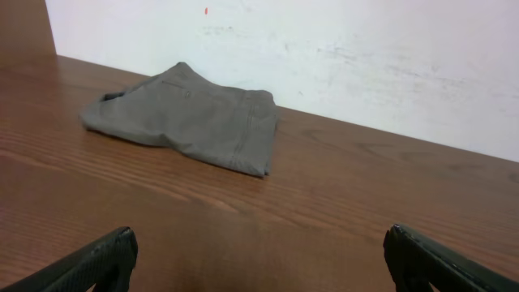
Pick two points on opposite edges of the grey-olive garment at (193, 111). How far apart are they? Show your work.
Physical size: about 27.0 cm
Endpoints: (121, 91), (273, 135)
Apparent size = sqrt((273 - 121)^2 + (135 - 91)^2) = 158 px
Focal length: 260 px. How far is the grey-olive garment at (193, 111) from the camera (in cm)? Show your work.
Depth = focal length * physical size / apparent size = 260 * 27.0 / 158 = 44.4 cm
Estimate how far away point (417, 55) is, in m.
0.510
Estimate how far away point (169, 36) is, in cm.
54.4
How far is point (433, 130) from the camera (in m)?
0.588
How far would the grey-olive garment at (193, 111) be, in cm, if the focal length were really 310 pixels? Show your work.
Depth = focal length * physical size / apparent size = 310 * 27.0 / 158 = 53.0 cm
